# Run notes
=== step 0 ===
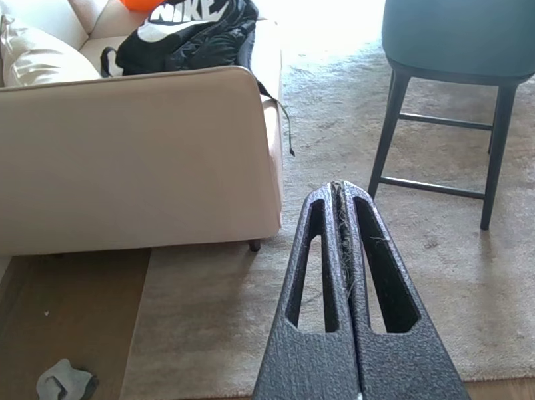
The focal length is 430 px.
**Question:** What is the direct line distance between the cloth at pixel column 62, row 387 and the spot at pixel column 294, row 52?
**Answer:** about 1.69 metres

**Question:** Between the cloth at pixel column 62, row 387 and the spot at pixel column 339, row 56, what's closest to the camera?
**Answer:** the cloth at pixel column 62, row 387

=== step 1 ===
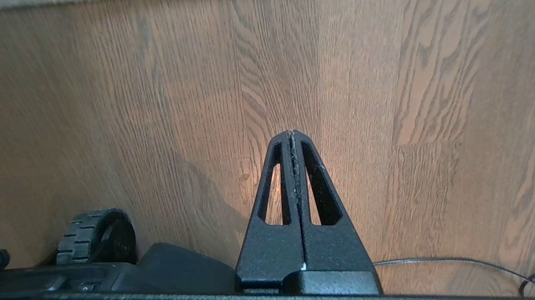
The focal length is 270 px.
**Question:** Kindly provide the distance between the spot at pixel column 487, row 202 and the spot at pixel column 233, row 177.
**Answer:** about 0.49 metres

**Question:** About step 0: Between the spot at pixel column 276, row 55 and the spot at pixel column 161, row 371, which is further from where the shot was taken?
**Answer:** the spot at pixel column 276, row 55

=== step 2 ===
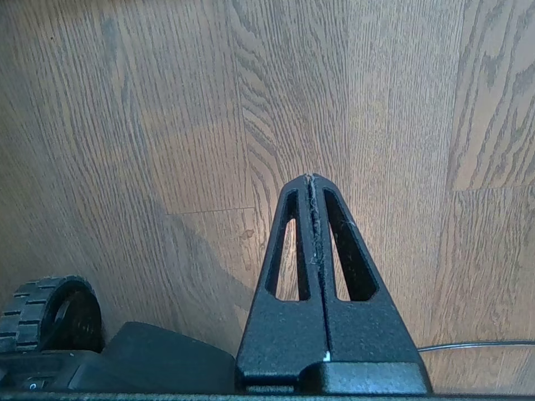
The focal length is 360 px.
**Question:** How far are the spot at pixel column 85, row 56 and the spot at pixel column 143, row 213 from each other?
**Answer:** about 0.20 metres

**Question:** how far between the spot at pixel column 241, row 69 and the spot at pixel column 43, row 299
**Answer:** about 0.37 metres

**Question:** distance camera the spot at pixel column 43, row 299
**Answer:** about 0.44 metres

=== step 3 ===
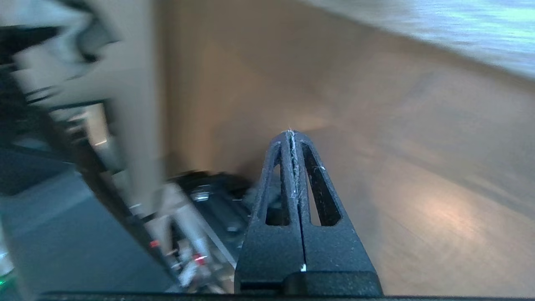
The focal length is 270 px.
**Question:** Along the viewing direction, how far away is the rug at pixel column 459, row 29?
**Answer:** about 0.32 metres

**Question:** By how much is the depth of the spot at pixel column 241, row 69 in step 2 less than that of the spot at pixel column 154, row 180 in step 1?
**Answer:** 0.09 metres

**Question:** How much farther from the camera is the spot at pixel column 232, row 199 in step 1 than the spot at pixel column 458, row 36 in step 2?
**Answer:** 0.13 metres

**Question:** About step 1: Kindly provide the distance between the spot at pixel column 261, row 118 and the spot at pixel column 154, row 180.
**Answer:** about 0.24 metres

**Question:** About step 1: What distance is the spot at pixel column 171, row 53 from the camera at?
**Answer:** about 0.41 metres

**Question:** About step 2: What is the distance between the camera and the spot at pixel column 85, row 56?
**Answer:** about 0.41 metres

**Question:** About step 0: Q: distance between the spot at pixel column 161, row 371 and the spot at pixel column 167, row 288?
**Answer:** about 0.25 metres

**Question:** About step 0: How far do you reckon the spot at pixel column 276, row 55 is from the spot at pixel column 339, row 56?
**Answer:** about 0.80 metres

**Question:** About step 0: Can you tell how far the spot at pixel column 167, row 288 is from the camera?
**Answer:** about 1.31 metres

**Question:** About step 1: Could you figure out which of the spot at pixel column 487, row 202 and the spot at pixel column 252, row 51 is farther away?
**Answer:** the spot at pixel column 487, row 202

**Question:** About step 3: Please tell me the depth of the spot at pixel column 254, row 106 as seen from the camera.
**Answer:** about 0.64 metres

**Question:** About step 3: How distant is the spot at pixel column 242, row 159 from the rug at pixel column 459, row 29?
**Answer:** about 0.54 metres

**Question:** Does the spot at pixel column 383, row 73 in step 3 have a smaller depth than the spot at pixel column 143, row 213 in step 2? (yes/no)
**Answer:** yes

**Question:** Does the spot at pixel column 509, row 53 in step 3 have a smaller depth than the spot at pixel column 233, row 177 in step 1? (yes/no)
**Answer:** yes

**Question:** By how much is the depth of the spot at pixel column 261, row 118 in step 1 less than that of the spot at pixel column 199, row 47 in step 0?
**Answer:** 0.78 metres

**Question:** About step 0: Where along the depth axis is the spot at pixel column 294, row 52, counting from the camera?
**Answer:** about 2.11 metres

